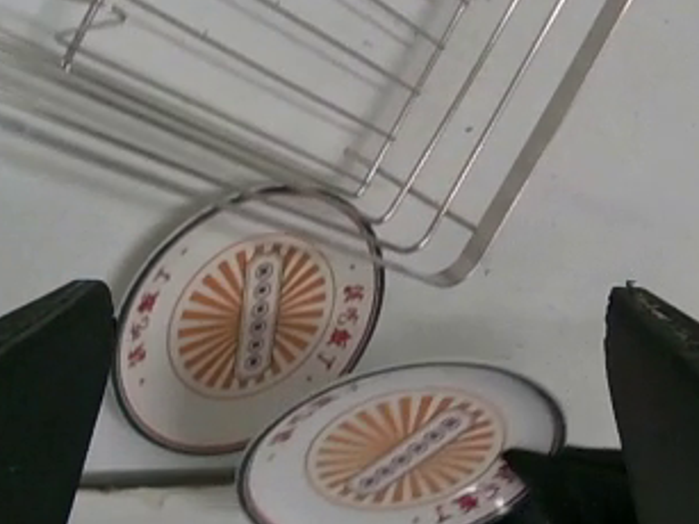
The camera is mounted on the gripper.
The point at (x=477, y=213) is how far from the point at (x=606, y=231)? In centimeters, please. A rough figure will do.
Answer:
Approximately 16 cm.
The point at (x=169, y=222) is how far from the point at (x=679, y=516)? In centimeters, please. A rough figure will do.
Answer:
Approximately 41 cm.
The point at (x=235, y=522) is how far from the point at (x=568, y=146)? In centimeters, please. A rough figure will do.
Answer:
Approximately 36 cm.
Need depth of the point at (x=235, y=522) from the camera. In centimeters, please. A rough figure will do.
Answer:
Close to 62 cm.
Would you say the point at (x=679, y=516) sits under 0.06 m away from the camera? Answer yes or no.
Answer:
No
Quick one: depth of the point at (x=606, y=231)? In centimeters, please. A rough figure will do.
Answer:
The point at (x=606, y=231) sits about 73 cm away.
